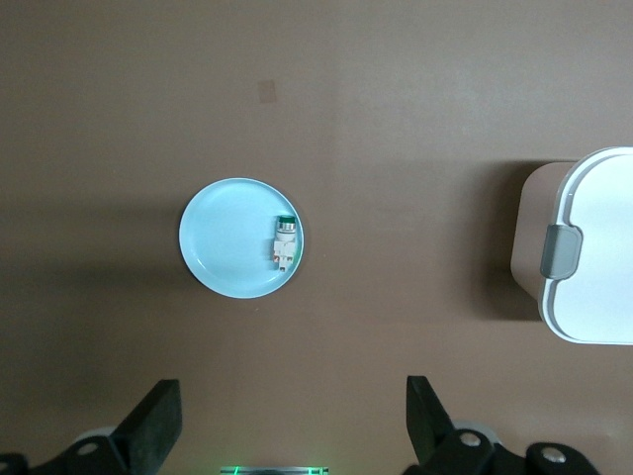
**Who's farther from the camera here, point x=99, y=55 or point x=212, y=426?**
Point x=212, y=426.

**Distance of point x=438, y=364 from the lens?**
25.4 inches.

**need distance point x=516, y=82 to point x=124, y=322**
27.5 inches.

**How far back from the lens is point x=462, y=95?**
21.3 inches.

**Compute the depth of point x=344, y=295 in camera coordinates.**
24.1 inches.

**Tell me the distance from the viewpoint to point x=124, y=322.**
24.2 inches.

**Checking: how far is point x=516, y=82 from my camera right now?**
21.2 inches.

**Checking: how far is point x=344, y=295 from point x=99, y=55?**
19.3 inches.

